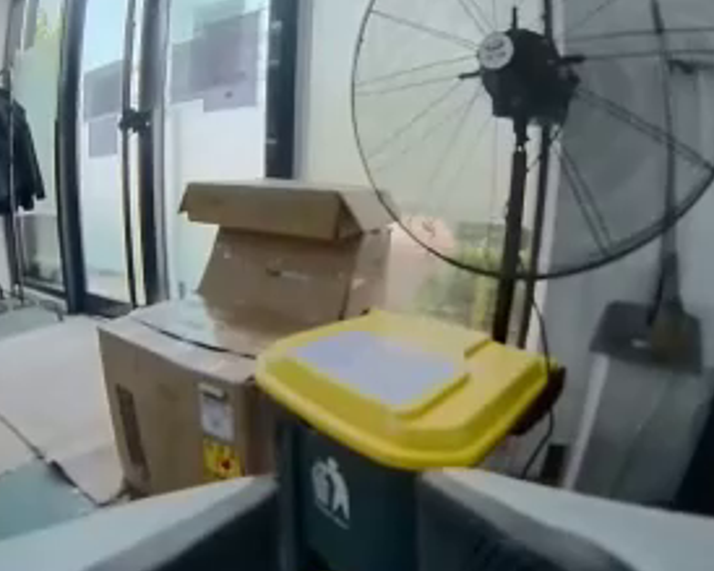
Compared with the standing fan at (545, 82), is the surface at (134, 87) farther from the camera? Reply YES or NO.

YES

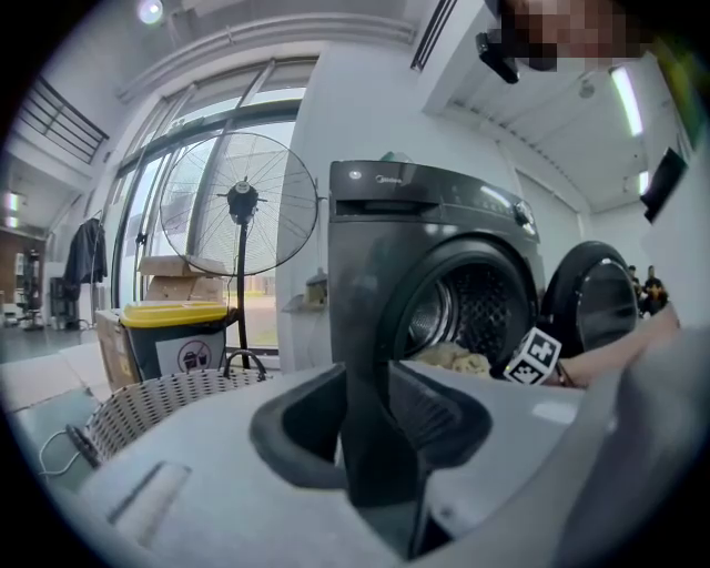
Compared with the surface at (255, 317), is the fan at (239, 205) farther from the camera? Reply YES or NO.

NO

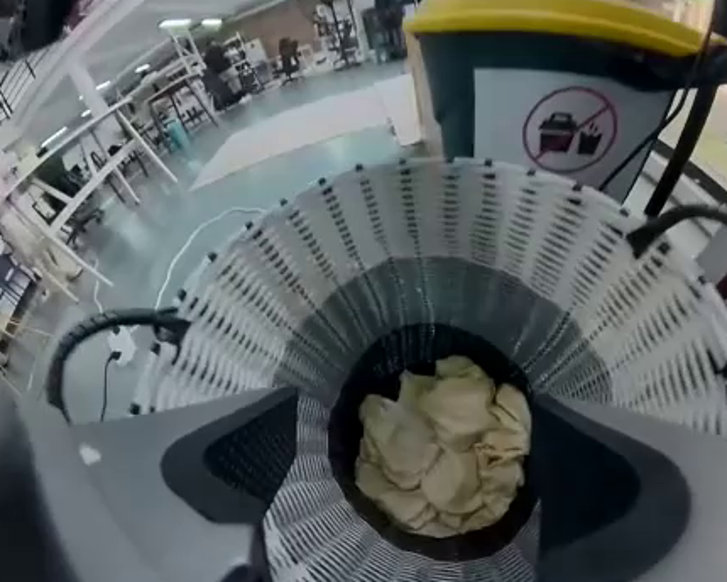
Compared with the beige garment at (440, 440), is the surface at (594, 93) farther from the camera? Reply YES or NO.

NO

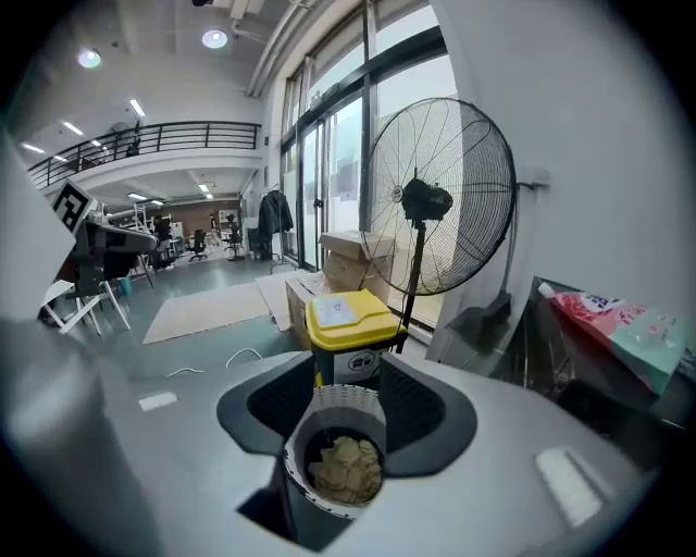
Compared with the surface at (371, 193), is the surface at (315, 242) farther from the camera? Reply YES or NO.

YES

